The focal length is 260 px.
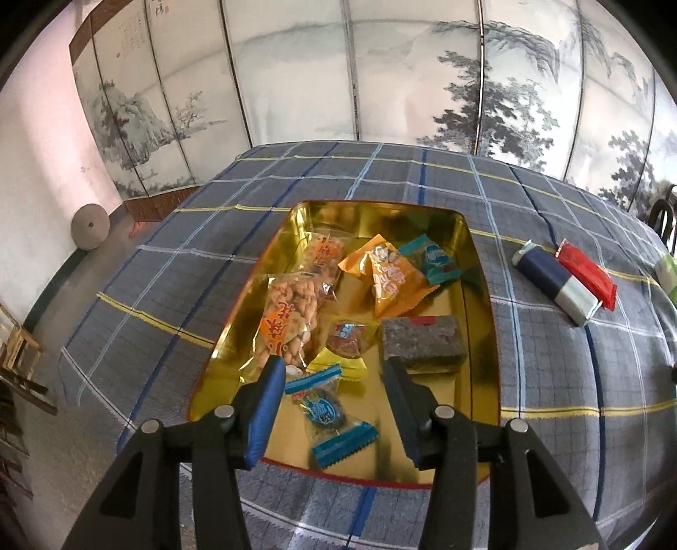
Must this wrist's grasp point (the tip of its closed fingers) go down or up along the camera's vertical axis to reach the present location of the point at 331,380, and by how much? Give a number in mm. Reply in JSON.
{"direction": "down", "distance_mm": 23}

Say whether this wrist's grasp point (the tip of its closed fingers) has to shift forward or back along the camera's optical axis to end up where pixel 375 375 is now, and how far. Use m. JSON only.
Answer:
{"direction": "forward", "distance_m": 0.053}

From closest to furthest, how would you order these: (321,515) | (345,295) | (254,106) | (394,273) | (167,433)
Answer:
(167,433)
(321,515)
(394,273)
(345,295)
(254,106)

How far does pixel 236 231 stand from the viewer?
33.0cm

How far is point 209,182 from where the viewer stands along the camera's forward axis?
0.48 meters

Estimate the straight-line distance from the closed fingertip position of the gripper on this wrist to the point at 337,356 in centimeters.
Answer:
4.5

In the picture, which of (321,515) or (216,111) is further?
(216,111)

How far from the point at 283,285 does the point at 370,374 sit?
0.10m

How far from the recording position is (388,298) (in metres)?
0.20

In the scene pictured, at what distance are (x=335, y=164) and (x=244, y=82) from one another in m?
0.84

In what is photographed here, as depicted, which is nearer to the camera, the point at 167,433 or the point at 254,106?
the point at 167,433

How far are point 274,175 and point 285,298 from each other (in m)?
0.34

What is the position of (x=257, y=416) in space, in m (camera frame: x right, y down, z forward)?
(-0.024, 0.040, 0.074)

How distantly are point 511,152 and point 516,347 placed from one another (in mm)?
1008

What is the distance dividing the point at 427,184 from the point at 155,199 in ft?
6.10

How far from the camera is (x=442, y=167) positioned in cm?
42.2

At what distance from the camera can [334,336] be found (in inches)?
7.21

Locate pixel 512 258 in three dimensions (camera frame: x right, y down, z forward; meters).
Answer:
(0.208, -0.039, 0.249)

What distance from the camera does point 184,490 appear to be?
0.12 m

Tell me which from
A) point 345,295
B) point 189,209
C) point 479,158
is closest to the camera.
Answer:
point 345,295

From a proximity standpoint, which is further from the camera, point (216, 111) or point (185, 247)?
point (216, 111)

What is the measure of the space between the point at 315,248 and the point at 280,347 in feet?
0.35

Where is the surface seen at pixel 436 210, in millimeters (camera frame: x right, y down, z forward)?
(102, -81, 235)

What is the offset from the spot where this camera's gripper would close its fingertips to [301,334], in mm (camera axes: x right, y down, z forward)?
(-23, -4, 56)

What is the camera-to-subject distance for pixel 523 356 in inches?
6.78

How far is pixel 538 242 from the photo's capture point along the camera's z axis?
0.26m

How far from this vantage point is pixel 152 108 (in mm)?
906
